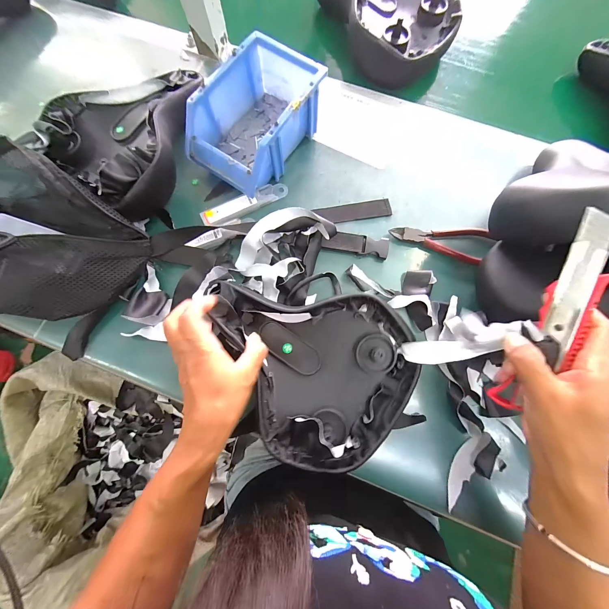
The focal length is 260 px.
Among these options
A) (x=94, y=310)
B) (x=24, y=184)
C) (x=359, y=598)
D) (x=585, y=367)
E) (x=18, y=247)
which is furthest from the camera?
(x=24, y=184)

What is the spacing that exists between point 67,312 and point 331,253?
1.083 feet

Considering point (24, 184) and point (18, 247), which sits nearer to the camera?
point (18, 247)

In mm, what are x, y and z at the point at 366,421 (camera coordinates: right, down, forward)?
(62, 118, 264)

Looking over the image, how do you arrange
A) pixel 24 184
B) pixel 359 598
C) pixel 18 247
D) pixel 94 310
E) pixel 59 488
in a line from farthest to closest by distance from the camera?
pixel 59 488
pixel 24 184
pixel 94 310
pixel 18 247
pixel 359 598

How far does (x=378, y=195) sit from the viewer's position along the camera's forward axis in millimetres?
378

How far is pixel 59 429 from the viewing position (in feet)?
2.023

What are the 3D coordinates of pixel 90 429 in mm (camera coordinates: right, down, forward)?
(-549, 320, 674)

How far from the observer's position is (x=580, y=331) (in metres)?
0.205

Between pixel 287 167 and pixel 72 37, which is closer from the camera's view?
pixel 287 167

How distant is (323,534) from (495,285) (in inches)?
11.89

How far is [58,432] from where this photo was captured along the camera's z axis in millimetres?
616

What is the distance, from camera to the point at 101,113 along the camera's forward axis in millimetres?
355

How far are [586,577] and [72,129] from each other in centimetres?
69.7

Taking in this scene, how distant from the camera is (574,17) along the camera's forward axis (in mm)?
615

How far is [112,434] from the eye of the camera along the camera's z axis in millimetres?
663

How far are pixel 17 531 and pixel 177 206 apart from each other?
75.7 centimetres

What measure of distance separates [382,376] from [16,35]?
0.836 metres

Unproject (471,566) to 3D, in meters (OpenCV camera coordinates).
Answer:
(0.577, 0.904, 0.906)

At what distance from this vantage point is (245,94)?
0.389 meters

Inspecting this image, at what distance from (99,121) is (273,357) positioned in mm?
394

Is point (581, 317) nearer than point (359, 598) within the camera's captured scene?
No

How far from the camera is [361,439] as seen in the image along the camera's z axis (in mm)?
270
